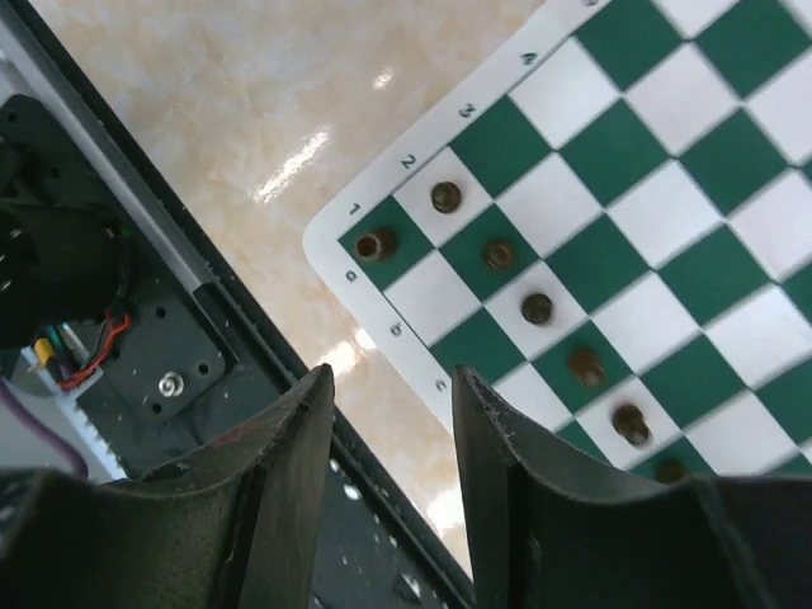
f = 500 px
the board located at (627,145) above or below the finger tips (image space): above
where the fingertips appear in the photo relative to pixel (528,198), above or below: below
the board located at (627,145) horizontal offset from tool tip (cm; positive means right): 11
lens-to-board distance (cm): 23
